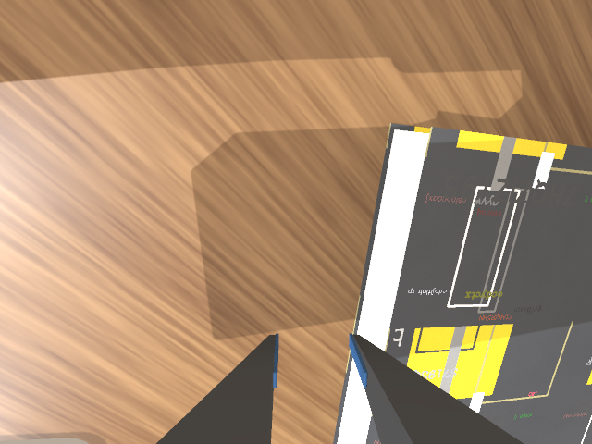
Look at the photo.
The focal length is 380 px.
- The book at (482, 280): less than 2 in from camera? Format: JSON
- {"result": false}
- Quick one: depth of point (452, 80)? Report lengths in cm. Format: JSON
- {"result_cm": 13.5}
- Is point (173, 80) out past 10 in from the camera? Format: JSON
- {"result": false}
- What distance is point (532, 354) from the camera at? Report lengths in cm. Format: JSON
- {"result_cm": 15.0}
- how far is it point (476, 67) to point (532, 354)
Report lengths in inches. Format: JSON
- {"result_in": 4.4}
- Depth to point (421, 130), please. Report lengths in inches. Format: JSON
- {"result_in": 5.4}
